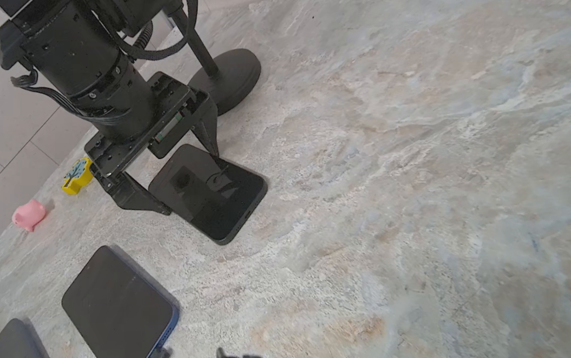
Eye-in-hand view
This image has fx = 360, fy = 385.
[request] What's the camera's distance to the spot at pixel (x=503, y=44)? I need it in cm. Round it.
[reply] 33
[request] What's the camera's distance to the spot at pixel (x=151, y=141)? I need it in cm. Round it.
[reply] 31
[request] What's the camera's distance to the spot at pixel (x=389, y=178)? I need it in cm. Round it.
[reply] 30
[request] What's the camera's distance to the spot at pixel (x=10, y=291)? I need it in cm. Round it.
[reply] 42
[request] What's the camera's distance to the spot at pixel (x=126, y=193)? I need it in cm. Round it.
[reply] 30
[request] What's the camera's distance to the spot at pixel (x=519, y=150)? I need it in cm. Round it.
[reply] 27
